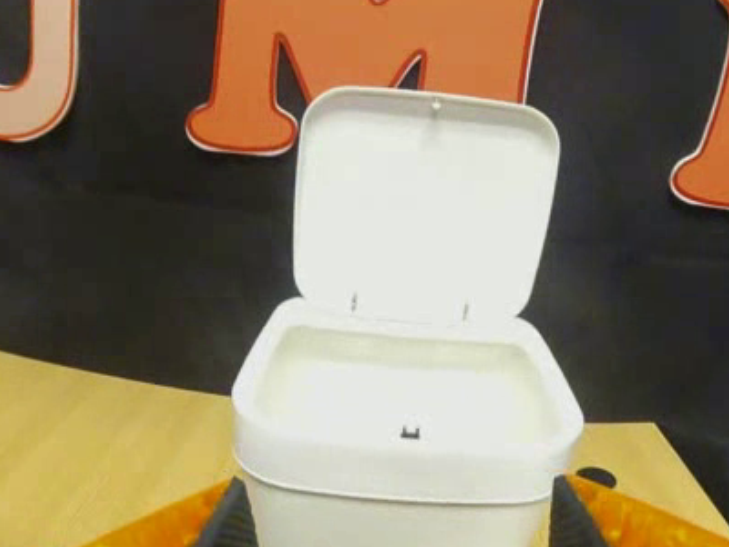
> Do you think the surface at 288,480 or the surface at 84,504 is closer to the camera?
The surface at 288,480
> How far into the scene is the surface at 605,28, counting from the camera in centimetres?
46.7 cm
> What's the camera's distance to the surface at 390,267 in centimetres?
43.9 cm
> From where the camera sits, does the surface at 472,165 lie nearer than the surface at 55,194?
Yes
